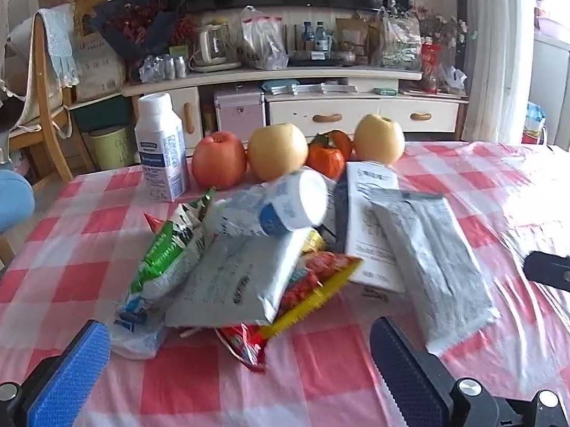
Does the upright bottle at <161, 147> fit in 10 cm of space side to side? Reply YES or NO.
YES

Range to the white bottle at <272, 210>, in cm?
20.5

